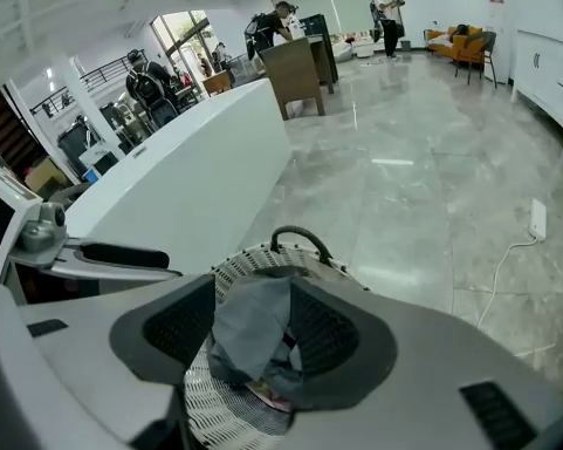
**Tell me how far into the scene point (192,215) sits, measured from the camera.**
Somewhere near 591 millimetres.

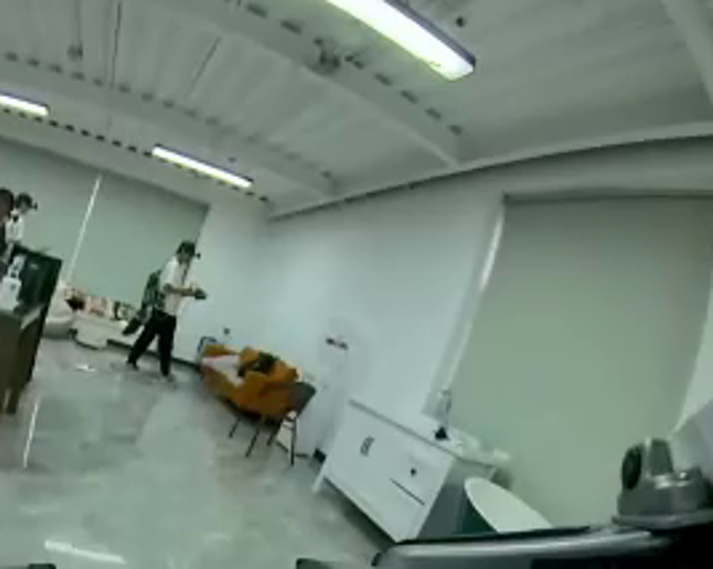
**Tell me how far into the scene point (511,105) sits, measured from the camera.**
Somewhere near 2813 millimetres.

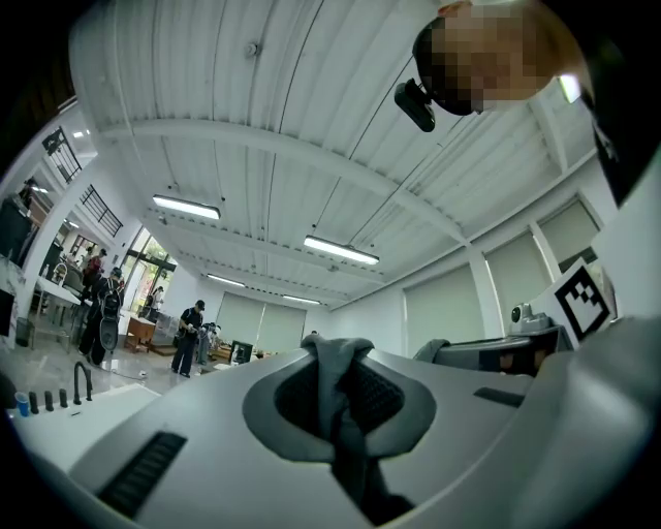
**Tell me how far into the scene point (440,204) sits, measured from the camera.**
Somewhere near 1683 millimetres.

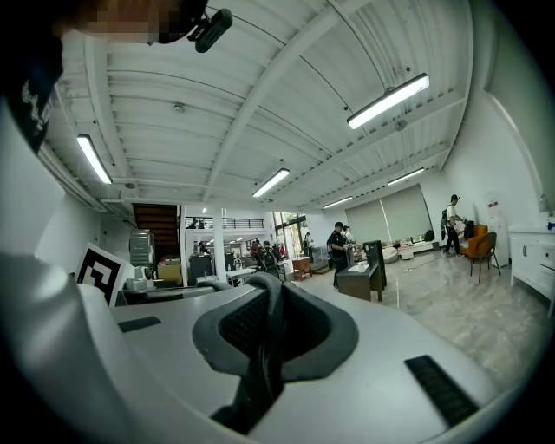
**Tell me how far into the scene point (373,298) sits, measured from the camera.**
Somewhere near 1902 millimetres.

